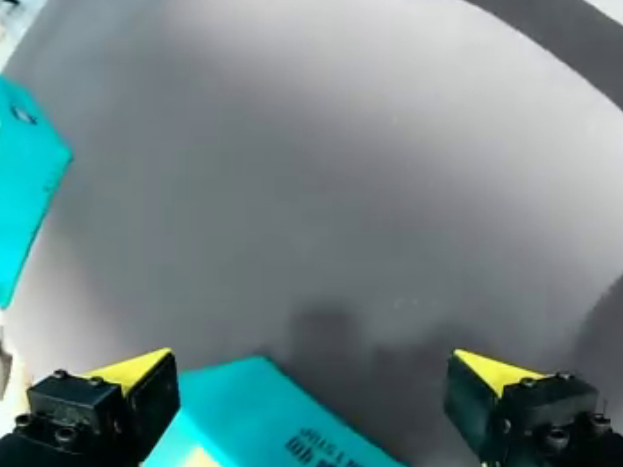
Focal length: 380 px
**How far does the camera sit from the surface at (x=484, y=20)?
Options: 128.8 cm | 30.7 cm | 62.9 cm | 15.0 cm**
30.7 cm

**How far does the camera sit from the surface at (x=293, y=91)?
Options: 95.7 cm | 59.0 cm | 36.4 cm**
36.4 cm

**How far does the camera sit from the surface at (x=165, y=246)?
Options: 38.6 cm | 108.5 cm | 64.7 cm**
38.6 cm

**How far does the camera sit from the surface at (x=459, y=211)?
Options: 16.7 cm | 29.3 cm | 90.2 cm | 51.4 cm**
29.3 cm

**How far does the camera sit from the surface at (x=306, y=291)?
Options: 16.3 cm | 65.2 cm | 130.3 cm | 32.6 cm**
32.6 cm

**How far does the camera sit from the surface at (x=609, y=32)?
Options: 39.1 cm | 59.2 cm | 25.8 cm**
25.8 cm

